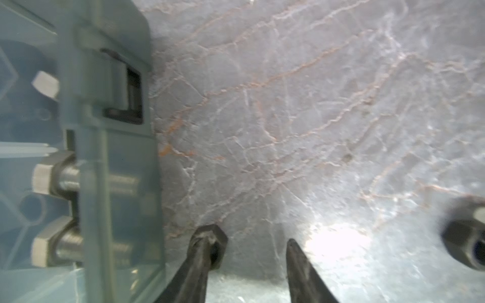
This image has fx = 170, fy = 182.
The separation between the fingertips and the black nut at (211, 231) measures 2 cm.
